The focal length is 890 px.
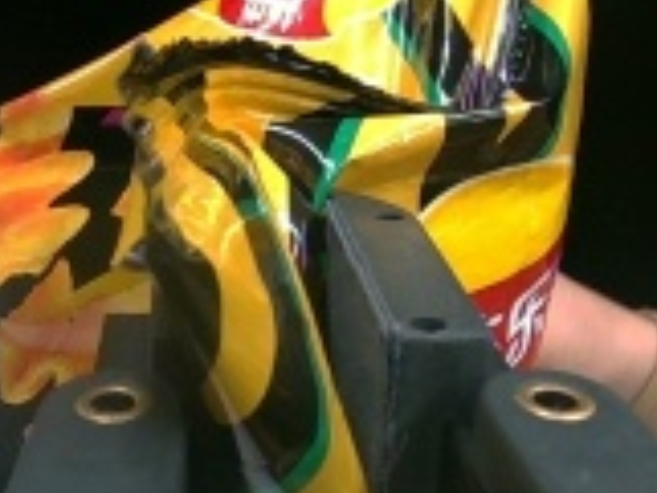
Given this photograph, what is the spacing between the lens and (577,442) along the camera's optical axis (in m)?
0.07

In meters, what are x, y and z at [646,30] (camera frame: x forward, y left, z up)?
(0.967, -0.322, 0.221)

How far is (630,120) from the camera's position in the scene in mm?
1011

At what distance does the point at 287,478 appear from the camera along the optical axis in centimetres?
8.4

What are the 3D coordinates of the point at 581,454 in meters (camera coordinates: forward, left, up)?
(0.071, -0.019, -0.016)

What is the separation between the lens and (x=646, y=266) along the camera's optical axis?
1.08m

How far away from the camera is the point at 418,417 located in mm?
80

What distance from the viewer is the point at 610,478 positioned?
0.07 meters

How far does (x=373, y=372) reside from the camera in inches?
3.20

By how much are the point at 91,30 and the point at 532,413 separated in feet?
3.76

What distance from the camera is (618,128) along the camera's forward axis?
1018 mm

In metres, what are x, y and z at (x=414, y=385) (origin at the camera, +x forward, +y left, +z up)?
(0.079, -0.007, -0.012)

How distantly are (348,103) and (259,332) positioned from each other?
0.128ft

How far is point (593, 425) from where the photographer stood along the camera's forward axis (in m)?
0.07
